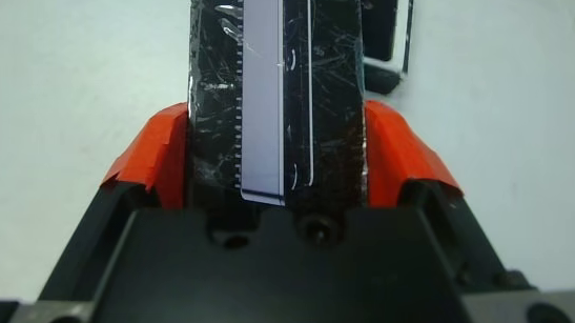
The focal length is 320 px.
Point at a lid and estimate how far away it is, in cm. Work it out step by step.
Position in the image: (276, 33)
Endpoints: (190, 54), (361, 57)
Size in the image = sqrt((361 - 190)^2 + (57 - 54)^2) = 171 px
True size: about 6.2 cm
Depth = focal length * true size / size in the image = 320 * 6.2 / 171 = 11.6 cm
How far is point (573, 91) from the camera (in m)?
0.218
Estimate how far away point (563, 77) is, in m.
0.223
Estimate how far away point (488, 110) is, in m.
0.204
